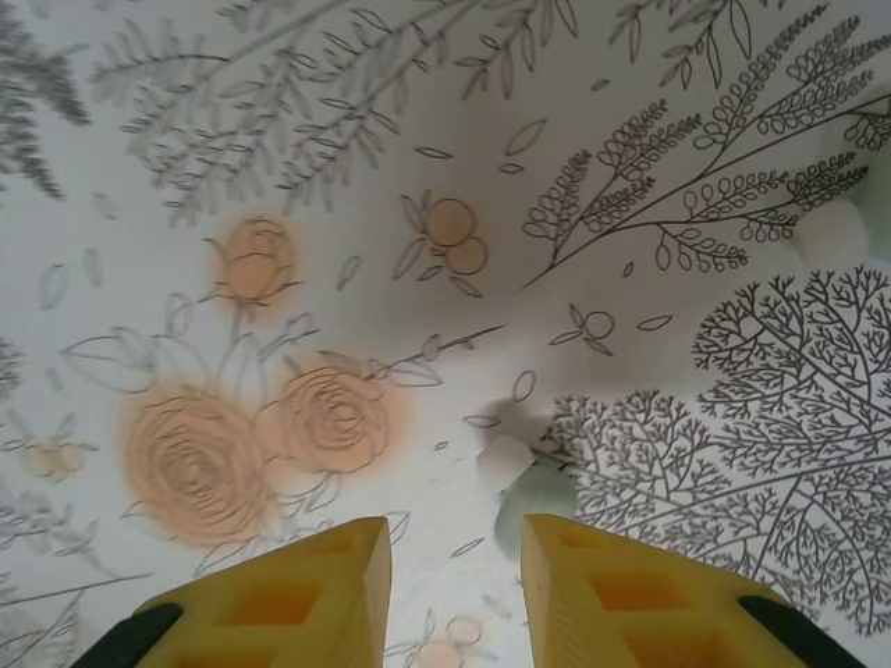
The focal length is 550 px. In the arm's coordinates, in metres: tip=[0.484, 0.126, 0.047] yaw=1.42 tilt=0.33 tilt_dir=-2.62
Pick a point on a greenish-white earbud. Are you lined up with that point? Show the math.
Greenish-white earbud: at (513, 462)
Going straight down, the gripper lands at: (481, 469)
Offset right in the picture ≈ 0.007 m
Offset up in the picture ≈ 0.002 m
Picture right, in the arm's axes = (cos(yaw), sin(yaw)) = (cos(1.42), sin(1.42)) = (0.150, 0.989)
Picture up, in the arm's axes = (-sin(yaw), cos(yaw)) = (-0.989, 0.150)
Move = offset right * picture right + offset up * picture up = 0.007 * (0.150, 0.989) + 0.002 * (-0.989, 0.150) = (-0.001, 0.007) m
Goal = tip + move = (0.484, 0.126) + (-0.001, 0.007) = (0.483, 0.133) m
Length of the move = sqrt((-0.001)^2 + 0.007^2) = 0.007 m
Lined up (within 0.02 m)? 0.007 < 0.02, so yes
